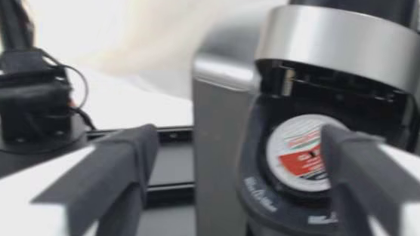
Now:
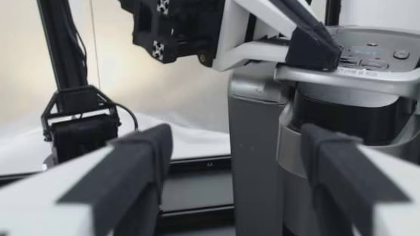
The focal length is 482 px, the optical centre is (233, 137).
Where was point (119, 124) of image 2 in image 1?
[70, 90]
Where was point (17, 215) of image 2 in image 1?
out of view
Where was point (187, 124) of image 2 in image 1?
[149, 88]
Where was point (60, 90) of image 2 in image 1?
[4, 50]
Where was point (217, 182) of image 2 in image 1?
[178, 156]
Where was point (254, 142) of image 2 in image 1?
[218, 131]
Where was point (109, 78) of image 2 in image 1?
[65, 34]
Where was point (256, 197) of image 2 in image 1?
[218, 191]
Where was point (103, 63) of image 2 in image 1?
[58, 17]
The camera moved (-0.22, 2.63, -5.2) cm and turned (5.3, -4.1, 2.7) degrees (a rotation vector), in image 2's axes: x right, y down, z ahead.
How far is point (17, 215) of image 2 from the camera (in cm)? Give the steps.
Same point in image 1: out of view, so can't triangulate
Depth by eye ~ 6.8 cm
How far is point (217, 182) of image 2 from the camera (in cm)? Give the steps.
Same point in image 1: (178, 156)
Lens distortion: small
Without the rotation = (178, 156) rotated by (-5.3, 4.1, -2.7) degrees = (214, 202)
Shift in y = 202 - 182 = 20 px
Pixels from centre = 202 - 137 = 65 px
Depth = (focal length * move down - pixels from centre * move ahead) / shift = (482 * 2.63 - 65 * (-5.2)) / 20 = (1267.66 - (-338)) / 20 = 1605.66 / 20 = 80.3 cm
